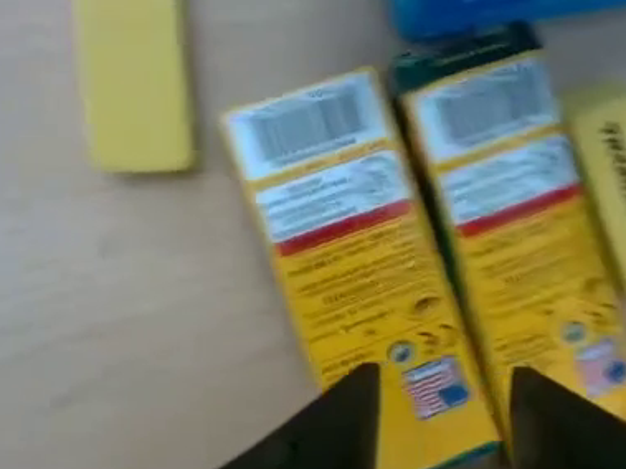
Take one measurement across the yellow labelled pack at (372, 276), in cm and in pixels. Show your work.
Real size ~ 3.6 cm
Opposite edges: (290, 306), (436, 254)
Size in the image = sqrt((436 - 290)**2 + (306 - 254)**2) = 155 px
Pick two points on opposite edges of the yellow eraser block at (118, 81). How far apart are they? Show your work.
Real size ~ 2.3 cm
Opposite edges: (81, 85), (186, 76)
Size in the image = sqrt((186 - 81)**2 + (85 - 76)**2) = 105 px
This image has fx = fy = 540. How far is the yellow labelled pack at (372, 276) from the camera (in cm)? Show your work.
Depth = focal length * real size / size in the image = 540 * 3.6 / 155 = 12.5 cm
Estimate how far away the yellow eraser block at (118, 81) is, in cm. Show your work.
Depth = focal length * real size / size in the image = 540 * 2.3 / 105 = 11.8 cm
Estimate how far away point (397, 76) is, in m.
0.124
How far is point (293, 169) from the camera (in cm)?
12.1
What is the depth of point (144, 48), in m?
0.118
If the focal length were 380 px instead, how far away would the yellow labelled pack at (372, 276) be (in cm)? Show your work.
Depth = focal length * real size / size in the image = 380 * 3.6 / 155 = 8.8 cm
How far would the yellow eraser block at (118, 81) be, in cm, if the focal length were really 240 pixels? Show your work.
Depth = focal length * real size / size in the image = 240 * 2.3 / 105 = 5.3 cm
